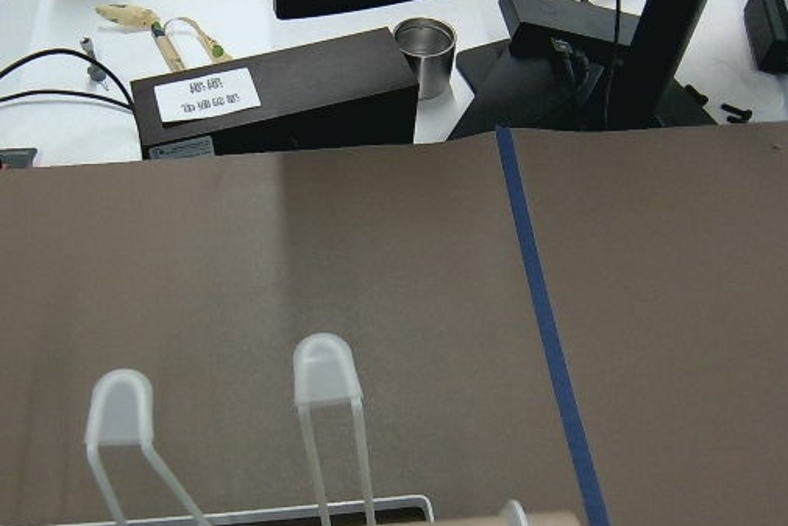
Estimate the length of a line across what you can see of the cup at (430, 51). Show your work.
Physical size ≈ 6.9 cm
Edges: (417, 17), (446, 90)
Size in the image = √((446 - 417)² + (90 - 17)²) = 79 px
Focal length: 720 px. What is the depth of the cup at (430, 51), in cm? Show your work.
Depth = focal length · physical size / size in the image = 720 · 6.9 / 79 = 62.9 cm
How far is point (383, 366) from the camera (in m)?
0.403
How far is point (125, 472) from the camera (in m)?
0.376
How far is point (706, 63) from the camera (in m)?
0.679
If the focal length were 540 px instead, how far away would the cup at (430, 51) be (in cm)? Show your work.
Depth = focal length · physical size / size in the image = 540 · 6.9 / 79 = 47.2 cm
